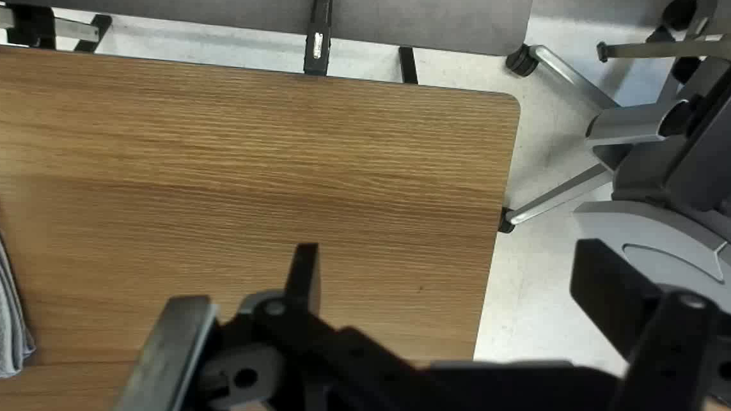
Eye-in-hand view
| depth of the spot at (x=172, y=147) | 0.403 meters |
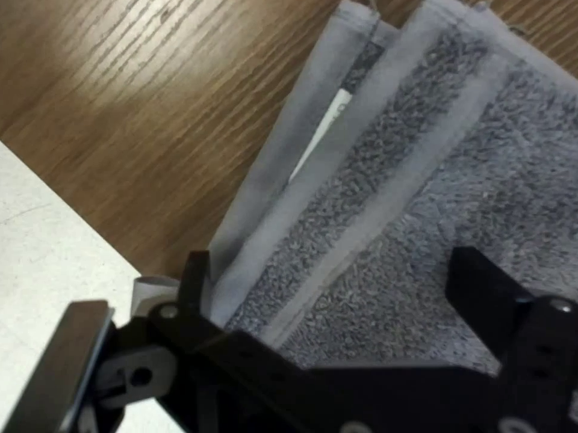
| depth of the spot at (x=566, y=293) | 0.161 meters |
